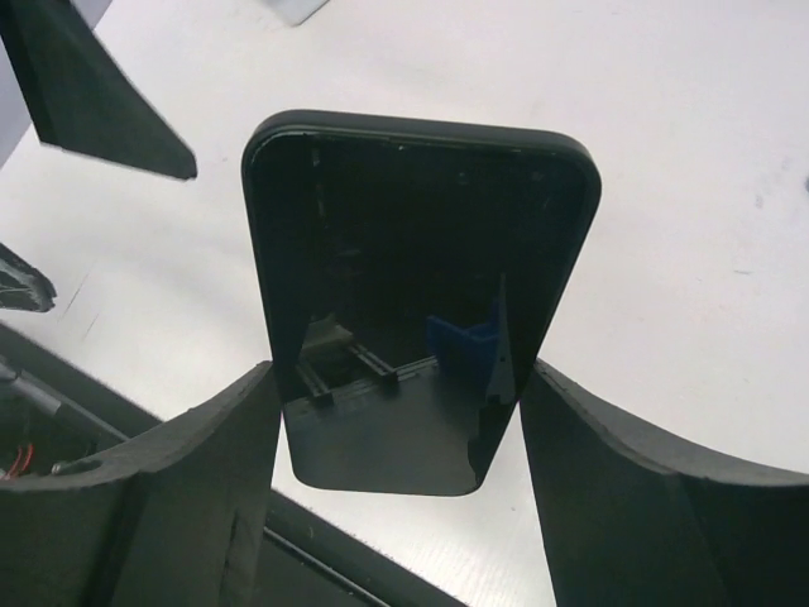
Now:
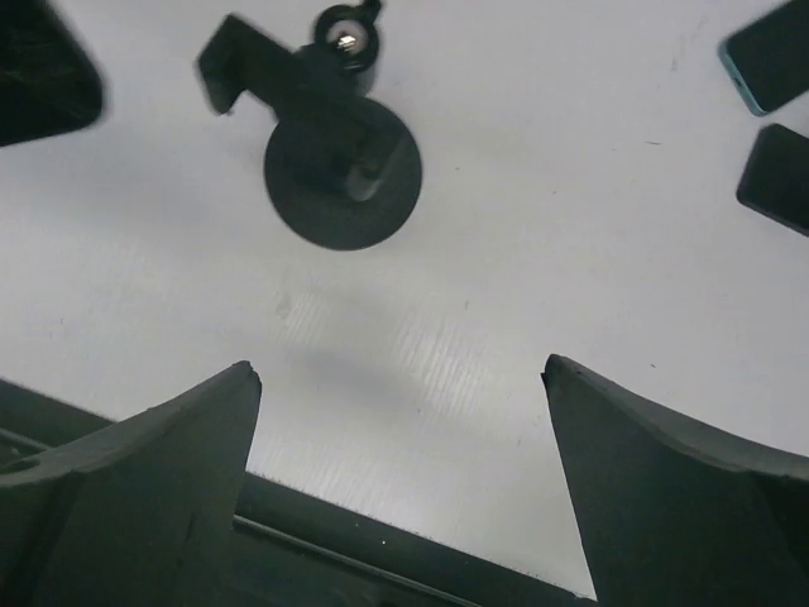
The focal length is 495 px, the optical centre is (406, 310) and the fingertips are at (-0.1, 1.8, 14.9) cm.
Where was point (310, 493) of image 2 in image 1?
[406, 566]
